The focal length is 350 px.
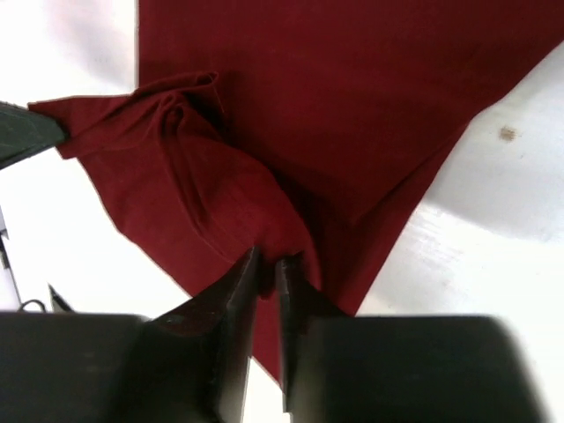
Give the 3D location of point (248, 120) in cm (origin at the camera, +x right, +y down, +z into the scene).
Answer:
(-2.1, -6.1, 21.7)

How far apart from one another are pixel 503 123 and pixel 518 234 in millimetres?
50

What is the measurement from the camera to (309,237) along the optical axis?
0.599 feet

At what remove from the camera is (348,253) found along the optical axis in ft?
0.665

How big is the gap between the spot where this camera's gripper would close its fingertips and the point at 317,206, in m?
0.066

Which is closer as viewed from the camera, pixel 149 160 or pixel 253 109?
pixel 253 109

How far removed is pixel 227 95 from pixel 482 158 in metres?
0.150

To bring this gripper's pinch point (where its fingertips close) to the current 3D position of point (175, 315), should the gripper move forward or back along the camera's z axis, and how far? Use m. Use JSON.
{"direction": "back", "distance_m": 0.073}

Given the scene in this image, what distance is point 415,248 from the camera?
183 millimetres

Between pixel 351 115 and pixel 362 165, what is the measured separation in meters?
0.026

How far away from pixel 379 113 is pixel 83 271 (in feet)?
1.620

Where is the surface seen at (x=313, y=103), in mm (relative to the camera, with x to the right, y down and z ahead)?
(17, -61, 187)

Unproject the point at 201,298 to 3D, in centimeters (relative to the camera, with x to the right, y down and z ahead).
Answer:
(-2.1, 2.1, 8.8)

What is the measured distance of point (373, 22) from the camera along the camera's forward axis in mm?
155

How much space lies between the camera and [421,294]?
0.190 m

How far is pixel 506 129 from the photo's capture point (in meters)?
0.143

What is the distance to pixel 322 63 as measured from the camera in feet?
0.581

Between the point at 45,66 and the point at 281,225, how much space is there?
0.362m

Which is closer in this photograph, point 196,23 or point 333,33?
point 333,33

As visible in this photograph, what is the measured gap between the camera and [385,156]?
17.2 cm

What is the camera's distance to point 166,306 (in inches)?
14.89

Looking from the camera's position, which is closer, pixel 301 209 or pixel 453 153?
pixel 453 153

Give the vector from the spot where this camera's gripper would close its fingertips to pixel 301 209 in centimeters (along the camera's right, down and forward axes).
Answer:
(1.8, -2.1, 6.2)

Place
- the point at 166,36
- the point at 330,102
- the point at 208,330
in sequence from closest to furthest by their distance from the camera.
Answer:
the point at 208,330
the point at 330,102
the point at 166,36

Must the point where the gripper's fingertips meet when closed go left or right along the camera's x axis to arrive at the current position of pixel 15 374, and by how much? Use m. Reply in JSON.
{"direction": "left", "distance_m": 0.017}

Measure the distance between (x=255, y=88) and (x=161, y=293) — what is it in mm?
258

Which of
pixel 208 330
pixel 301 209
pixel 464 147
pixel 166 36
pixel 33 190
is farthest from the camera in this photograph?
pixel 33 190
